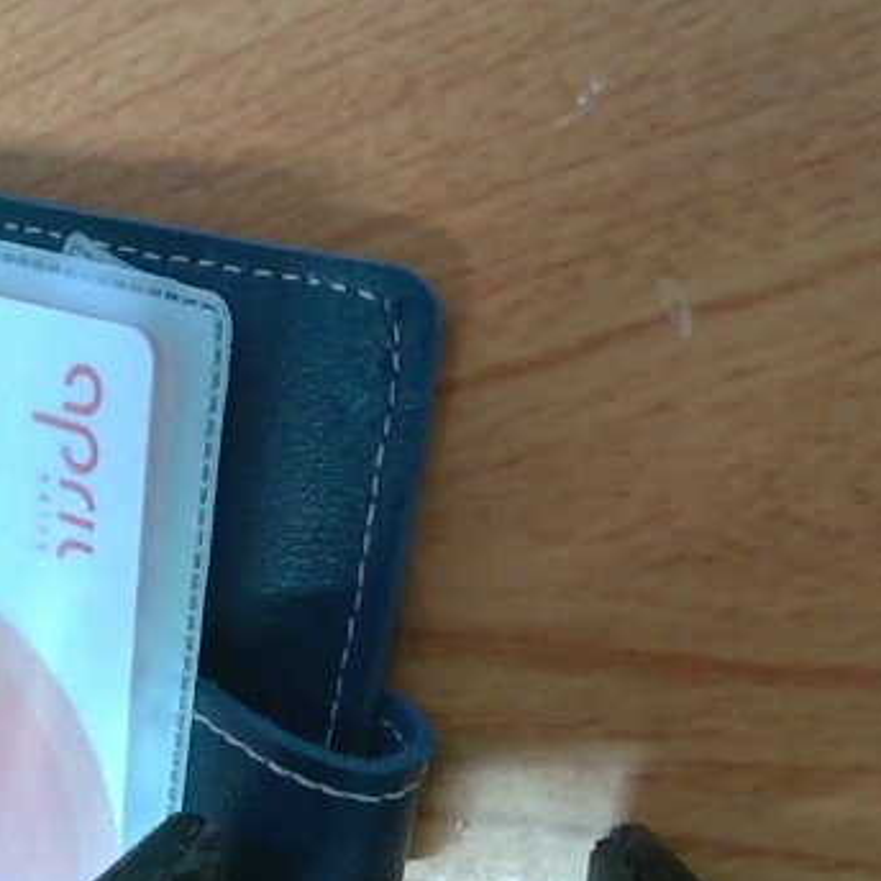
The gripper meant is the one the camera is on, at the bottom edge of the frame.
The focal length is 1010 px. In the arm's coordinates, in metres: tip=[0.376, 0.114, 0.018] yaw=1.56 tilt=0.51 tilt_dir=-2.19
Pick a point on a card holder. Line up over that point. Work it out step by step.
Card holder: at (311, 756)
Going straight down, the gripper lands at: (419, 861)
Gap right in the picture ≈ -0.007 m
Gap up in the picture ≈ 0.013 m
Picture right, in the arm's axes = (cos(yaw), sin(yaw)) = (cos(1.56), sin(1.56)) = (0.011, 1.000)
Picture up, in the arm's axes = (-sin(yaw), cos(yaw)) = (-1.000, 0.011)
Move = gap right × picture right + gap up × picture up = -0.007 × (0.011, 1.000) + 0.013 × (-1.000, 0.011) = (-0.013, -0.007) m
New position = tip + move = (0.376, 0.114) + (-0.013, -0.007) = (0.363, 0.107) m
Distance to move = √((-0.013)² + (-0.007)²) = 0.015 m
Lined up to begin with (within 0.02 m)? 0.015 < 0.02, so yes
